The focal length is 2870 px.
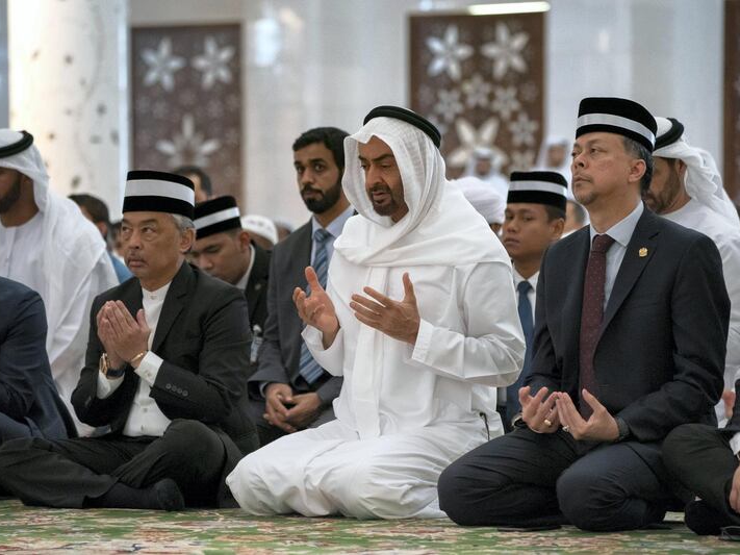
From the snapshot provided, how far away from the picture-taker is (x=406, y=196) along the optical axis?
937 centimetres

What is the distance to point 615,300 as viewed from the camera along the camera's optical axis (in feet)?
27.7

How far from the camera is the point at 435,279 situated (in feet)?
30.6

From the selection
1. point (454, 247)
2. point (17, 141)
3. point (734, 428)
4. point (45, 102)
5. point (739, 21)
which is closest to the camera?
point (734, 428)

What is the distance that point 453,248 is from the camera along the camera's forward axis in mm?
9361

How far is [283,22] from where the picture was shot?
24592 millimetres

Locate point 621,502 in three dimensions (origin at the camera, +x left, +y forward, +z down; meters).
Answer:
(-0.71, 8.04, 0.63)

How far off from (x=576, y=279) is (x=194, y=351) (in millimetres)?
1731

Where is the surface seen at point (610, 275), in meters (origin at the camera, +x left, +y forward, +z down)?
(-0.72, 8.64, -0.01)

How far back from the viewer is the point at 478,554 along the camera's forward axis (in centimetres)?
722

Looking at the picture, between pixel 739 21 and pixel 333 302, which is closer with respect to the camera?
pixel 333 302

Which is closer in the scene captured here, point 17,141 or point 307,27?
point 17,141

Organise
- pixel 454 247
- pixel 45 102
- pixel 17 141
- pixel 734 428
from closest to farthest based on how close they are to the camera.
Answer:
1. pixel 734 428
2. pixel 454 247
3. pixel 17 141
4. pixel 45 102

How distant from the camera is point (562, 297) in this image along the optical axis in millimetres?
8795

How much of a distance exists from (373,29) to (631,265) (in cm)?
1644

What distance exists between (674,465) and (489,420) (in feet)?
5.72

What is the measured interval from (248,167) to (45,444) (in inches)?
597

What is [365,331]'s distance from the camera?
941 cm

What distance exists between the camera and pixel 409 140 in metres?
9.38

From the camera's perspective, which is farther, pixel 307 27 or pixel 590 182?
pixel 307 27

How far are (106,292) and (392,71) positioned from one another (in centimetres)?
1455

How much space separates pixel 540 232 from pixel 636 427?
330 centimetres

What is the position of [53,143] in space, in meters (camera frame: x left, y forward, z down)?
(1.68, 15.24, -0.71)
